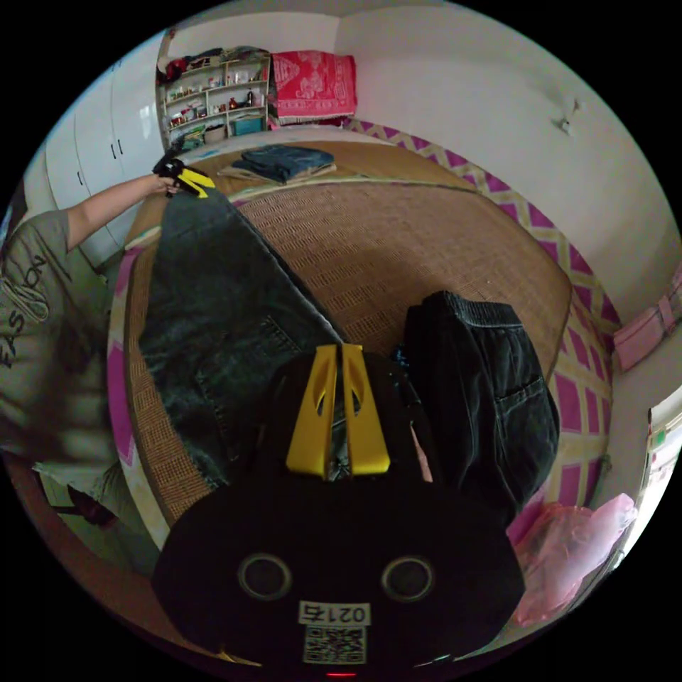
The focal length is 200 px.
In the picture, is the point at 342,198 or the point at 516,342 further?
the point at 342,198

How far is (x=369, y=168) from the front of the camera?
748 millimetres

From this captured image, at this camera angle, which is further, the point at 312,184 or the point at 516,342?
the point at 312,184

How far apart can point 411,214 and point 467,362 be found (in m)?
0.57

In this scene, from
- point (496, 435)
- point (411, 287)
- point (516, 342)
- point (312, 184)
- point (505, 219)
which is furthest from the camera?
point (505, 219)

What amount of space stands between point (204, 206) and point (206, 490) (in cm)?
72.3

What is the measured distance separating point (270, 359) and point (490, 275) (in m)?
0.63

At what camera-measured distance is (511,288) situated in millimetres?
483

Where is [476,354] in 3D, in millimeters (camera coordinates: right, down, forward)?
(161, 8, 214)

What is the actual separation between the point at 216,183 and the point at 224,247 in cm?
50.5

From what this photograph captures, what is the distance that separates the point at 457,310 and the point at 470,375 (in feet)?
0.30

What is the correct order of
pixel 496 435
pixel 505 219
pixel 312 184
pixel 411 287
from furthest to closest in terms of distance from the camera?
pixel 505 219
pixel 312 184
pixel 411 287
pixel 496 435

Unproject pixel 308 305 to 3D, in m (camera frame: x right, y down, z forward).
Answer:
(-0.057, -0.069, 0.325)

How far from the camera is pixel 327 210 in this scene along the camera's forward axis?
0.49 m

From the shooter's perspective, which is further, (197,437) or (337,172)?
(337,172)

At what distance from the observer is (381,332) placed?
1.108ft

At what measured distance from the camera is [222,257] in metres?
0.36

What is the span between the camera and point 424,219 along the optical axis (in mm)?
558

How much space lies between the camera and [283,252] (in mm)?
394

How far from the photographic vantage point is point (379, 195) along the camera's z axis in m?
0.59

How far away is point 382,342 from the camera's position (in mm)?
329

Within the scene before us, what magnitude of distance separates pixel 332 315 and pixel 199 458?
303 mm

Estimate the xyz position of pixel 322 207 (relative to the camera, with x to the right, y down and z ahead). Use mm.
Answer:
(-61, -400, 498)
